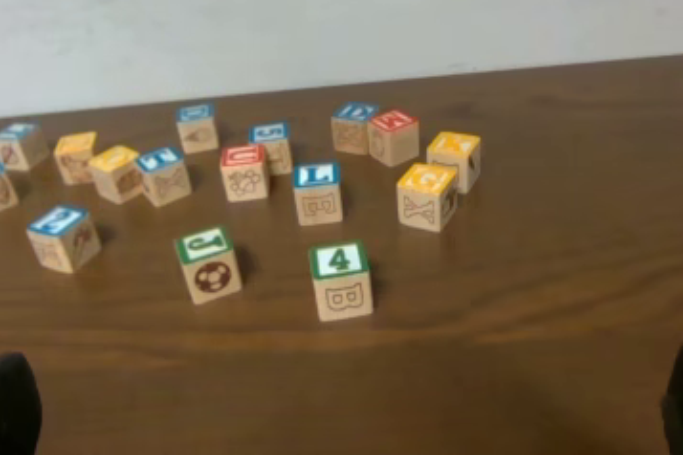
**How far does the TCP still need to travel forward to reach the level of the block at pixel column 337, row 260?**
Roughly 21.4 centimeters.

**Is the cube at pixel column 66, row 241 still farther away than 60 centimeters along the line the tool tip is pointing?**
no

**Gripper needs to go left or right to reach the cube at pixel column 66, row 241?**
Left, that's it.

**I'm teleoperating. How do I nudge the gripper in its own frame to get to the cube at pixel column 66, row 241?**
It's 17.6 centimeters to the left, 12.5 centimeters down and 26.7 centimeters forward in the gripper's frame.

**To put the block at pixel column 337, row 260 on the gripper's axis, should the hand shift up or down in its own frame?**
You'd move down.

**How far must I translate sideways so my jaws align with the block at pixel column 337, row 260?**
Estimate: 0.4 centimeters to the left.

